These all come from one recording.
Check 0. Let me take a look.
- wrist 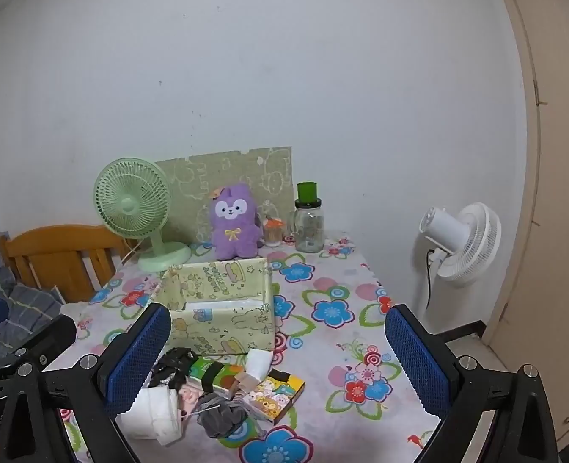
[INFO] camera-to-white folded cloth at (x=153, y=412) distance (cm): 23
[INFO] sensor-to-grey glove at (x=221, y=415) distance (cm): 25
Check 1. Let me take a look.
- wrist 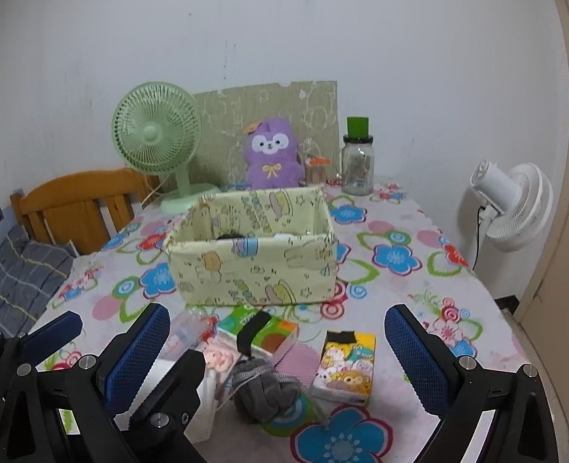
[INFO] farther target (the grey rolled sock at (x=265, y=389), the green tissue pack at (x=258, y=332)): green tissue pack
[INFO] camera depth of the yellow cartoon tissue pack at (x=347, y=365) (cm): 21
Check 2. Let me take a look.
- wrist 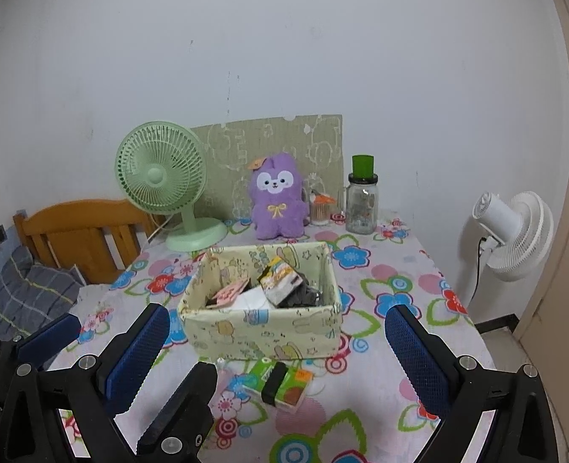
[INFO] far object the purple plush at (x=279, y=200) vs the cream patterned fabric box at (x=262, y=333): purple plush
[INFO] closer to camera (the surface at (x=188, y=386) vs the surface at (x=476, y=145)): surface at (x=188, y=386)
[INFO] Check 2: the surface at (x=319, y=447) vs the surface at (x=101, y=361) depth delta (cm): 14
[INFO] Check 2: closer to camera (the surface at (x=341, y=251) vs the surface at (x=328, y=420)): surface at (x=328, y=420)
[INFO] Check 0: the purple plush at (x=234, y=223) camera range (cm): 70
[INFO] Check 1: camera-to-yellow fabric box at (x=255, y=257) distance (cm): 28
